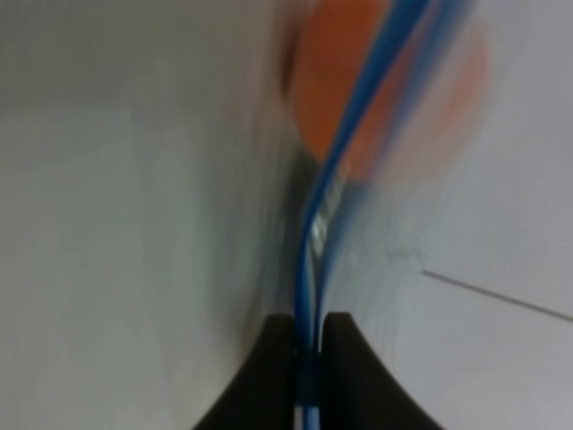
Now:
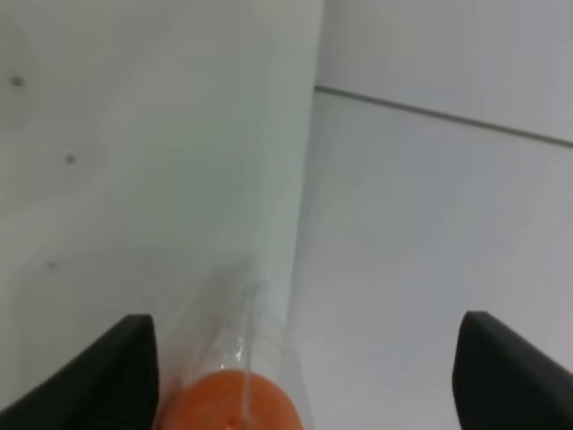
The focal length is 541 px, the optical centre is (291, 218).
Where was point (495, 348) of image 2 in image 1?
on the gripper
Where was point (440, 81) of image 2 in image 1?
out of view
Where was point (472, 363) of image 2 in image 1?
on the gripper
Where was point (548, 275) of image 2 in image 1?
out of view
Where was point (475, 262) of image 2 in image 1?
out of view
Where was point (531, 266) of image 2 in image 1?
out of view
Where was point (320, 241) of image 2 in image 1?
out of view
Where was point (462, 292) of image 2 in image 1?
out of view
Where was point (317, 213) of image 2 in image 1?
out of view
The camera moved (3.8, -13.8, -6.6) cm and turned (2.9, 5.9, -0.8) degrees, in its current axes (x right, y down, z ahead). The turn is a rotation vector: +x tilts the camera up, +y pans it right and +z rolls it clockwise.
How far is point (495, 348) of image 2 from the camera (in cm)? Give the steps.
Match in image 1: it moves with the camera, so can't triangulate
Depth by eye ≈ 10.2 cm
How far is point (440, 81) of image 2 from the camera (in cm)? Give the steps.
Match in image 1: out of view, so can't triangulate
Depth by eye ≈ 33.0 cm
